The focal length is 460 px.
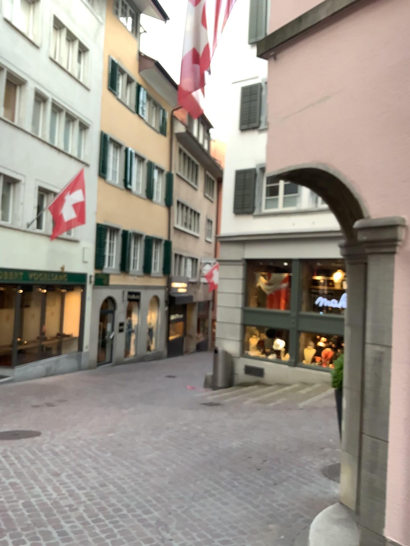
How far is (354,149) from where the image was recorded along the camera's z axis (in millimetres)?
2807

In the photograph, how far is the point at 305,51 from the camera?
3203 mm

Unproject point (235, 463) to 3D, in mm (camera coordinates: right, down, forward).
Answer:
(313, 2067, 4988)

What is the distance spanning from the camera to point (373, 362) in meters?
2.63

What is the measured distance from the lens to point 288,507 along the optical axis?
4.05 m

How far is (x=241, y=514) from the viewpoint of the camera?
12.8 ft

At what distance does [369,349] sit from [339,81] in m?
1.68

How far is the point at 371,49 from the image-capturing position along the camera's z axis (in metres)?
2.74

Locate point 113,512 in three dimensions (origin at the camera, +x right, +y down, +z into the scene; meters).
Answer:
(-0.77, 2.00, 3.83)

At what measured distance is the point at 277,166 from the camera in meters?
3.31

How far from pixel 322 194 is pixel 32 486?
145 inches

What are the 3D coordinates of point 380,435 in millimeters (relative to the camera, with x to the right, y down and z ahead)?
(954, 897, 2533)

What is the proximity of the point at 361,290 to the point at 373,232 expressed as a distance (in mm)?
1119

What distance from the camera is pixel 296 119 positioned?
3.23m

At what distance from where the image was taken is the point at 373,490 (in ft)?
8.41
